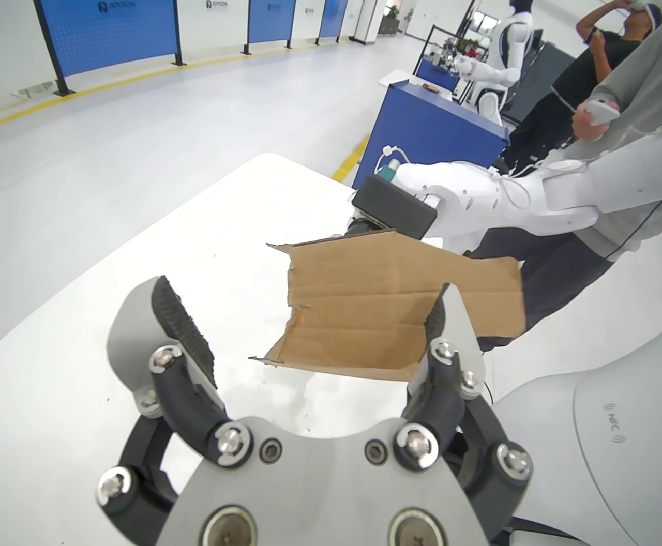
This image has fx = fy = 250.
Prompt: Camera-to-point [125, 58] range?
Response: ~7.2 ft

Prompt: I'm trying to figure out if point [177, 73] or point [48, 296] is closer to the camera. Which?
Response: point [48, 296]

Prompt: Given 0.063 ft, is point [217, 533] nearer the camera than that? Answer yes or no.
Response: no

